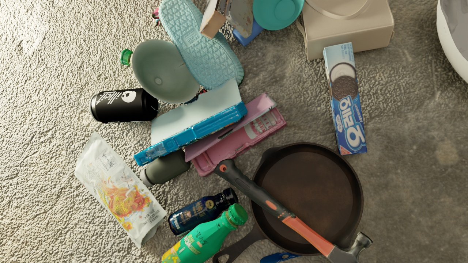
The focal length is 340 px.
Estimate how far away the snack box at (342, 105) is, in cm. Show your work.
Edge pixels: (336, 44), (353, 153)
Actual size ≈ 22.9 cm
Apparent size = sqrt((353 - 336)^2 + (153 - 44)^2) = 110 px
Distance from the camera = focal length * actual size / apparent size = 340 * 22.9 / 110 = 70.8 cm
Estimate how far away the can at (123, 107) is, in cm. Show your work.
Edge pixels: (89, 107), (158, 103)
Actual size ≈ 16.7 cm
Apparent size = sqrt((158 - 89)^2 + (107 - 103)^2) = 69 px
Distance from the camera = focal length * actual size / apparent size = 340 * 16.7 / 69 = 82.3 cm
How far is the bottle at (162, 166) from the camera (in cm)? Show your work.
Edge pixels: (141, 179), (184, 157)
Actual size ≈ 11.4 cm
Apparent size = sqrt((184 - 141)^2 + (179 - 157)^2) = 48 px
Distance from the camera = focal length * actual size / apparent size = 340 * 11.4 / 48 = 80.8 cm
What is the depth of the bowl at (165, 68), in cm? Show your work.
Edge pixels: (143, 41), (181, 103)
Actual size ≈ 17.3 cm
Apparent size = sqrt((181 - 143)^2 + (103 - 41)^2) = 73 px
Distance from the camera = focal length * actual size / apparent size = 340 * 17.3 / 73 = 80.6 cm
